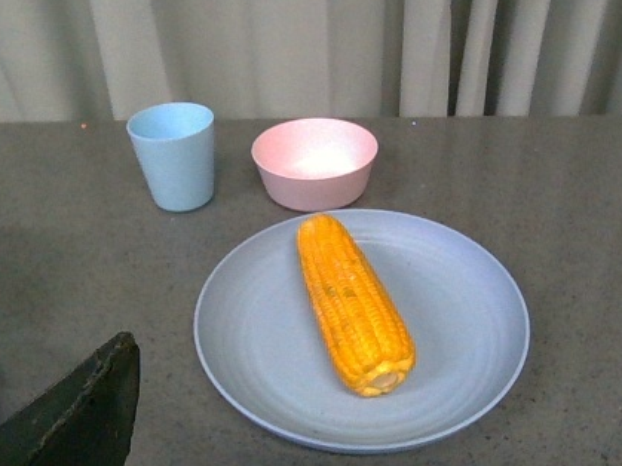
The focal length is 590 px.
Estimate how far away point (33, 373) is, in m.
0.393
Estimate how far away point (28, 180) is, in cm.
60.5
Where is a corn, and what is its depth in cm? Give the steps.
Pixel: (370, 346)
Edges: (318, 320), (383, 287)
Size in pixels = √((383 - 318)² + (320 - 287)²) = 73 px
True size ≈ 4.7 cm
Distance = focal length · true size / size in pixels = 590 · 4.7 / 73 = 38.0 cm
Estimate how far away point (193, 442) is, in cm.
34.7
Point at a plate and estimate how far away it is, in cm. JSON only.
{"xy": [459, 302], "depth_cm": 43.5}
